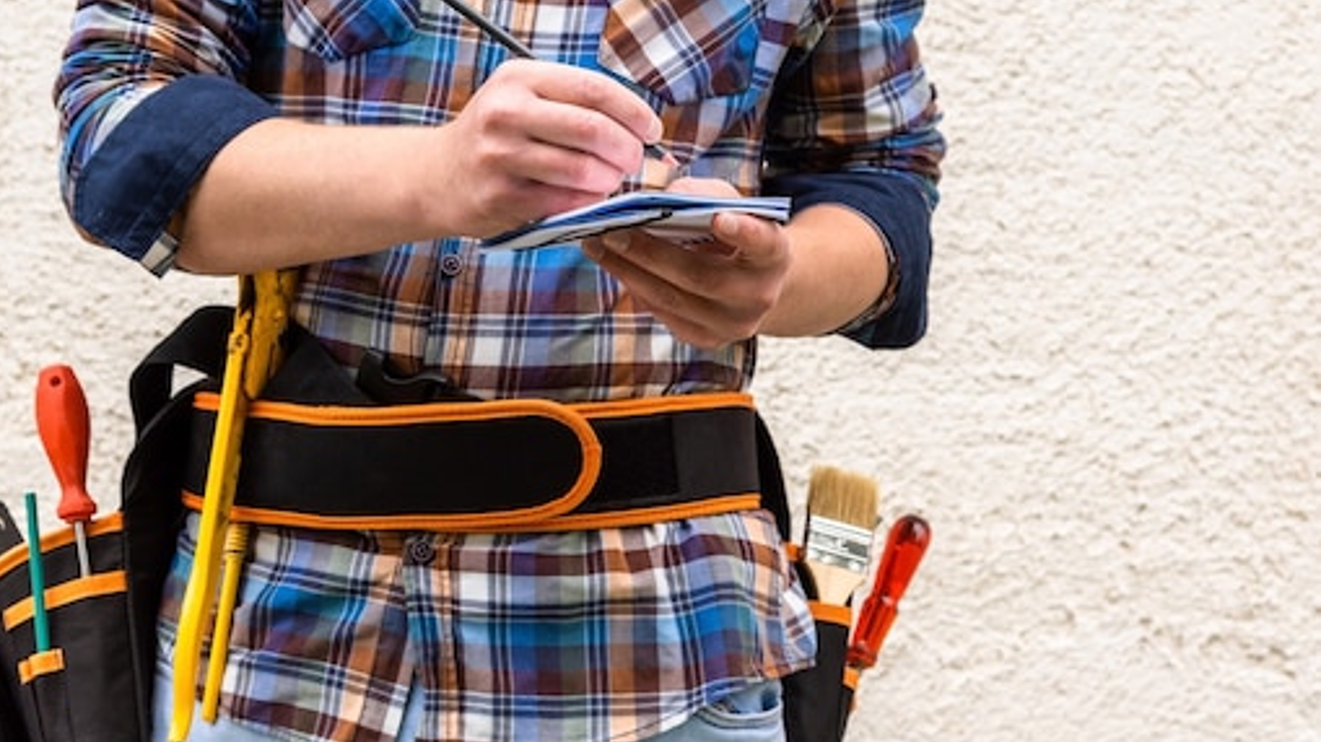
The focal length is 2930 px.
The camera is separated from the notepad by 1.4 m.
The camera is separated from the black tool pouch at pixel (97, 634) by 1.8 m.
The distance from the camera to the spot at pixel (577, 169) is 1.5 m.
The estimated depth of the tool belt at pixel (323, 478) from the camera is 1.7 m.
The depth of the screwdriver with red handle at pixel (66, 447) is 1.8 m.
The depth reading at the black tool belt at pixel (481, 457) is 1.6 m.
